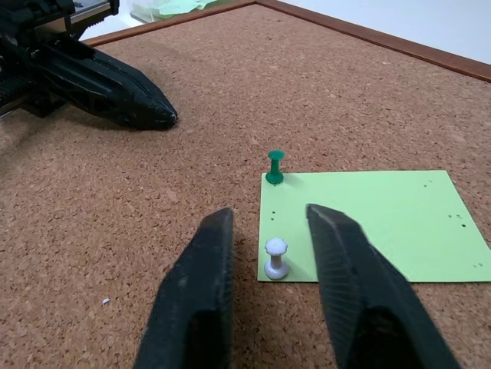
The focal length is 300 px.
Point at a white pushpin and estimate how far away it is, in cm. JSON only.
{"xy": [277, 257], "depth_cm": 9.2}
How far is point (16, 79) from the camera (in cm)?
15.5
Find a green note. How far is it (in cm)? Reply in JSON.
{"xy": [369, 222], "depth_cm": 11.1}
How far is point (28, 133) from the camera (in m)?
0.17
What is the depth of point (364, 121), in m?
0.16
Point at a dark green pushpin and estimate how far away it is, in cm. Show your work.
Pixel: (275, 165)
Endpoints: (274, 184), (275, 150)
Span in the image = sqrt((275 - 274)^2 + (184 - 150)^2) = 34 px
Physical span ≈ 1.4 cm
Depth = focal length * physical span / span in the image = 300 * 1.4 / 34 = 12.4 cm
